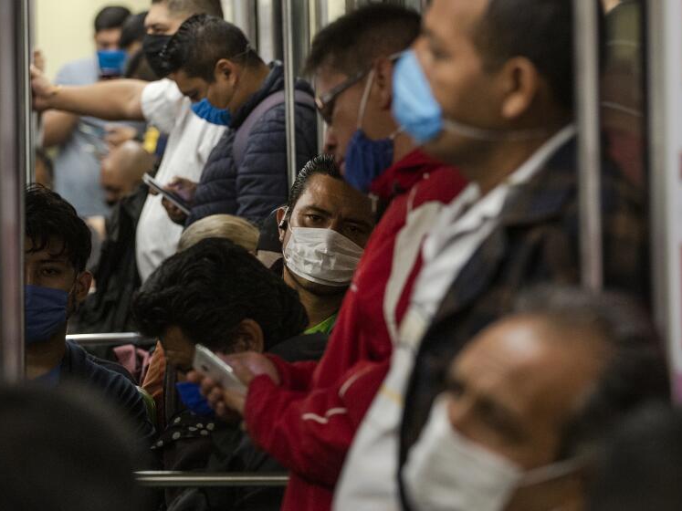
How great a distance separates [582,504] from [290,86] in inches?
112

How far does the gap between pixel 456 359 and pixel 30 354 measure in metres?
1.91

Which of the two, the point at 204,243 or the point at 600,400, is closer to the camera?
the point at 600,400

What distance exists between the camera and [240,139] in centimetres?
493

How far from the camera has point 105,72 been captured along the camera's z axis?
7.63 m

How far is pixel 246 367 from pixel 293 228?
104 cm

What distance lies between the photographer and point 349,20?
2.91 meters

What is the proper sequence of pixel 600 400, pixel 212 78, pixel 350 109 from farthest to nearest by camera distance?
pixel 212 78
pixel 350 109
pixel 600 400

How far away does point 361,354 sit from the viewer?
261 centimetres

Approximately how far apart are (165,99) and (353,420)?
12.1 feet

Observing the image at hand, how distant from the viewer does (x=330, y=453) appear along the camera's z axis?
2.58 meters

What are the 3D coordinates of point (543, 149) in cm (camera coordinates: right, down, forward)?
(29, -15, 219)

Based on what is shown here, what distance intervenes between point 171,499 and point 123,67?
191 inches

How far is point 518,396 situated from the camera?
186cm

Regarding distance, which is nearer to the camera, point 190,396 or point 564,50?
point 564,50

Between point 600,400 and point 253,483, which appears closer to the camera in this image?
point 600,400

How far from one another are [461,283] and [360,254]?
5.53 ft

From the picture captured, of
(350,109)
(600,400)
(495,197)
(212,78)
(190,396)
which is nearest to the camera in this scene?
(600,400)

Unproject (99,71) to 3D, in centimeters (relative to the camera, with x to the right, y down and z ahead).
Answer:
(-141, -107, 885)

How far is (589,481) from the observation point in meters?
1.86

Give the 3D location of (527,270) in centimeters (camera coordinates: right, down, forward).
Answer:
(25, 2, 205)

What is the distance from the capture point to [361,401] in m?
2.50

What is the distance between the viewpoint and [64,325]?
376 cm
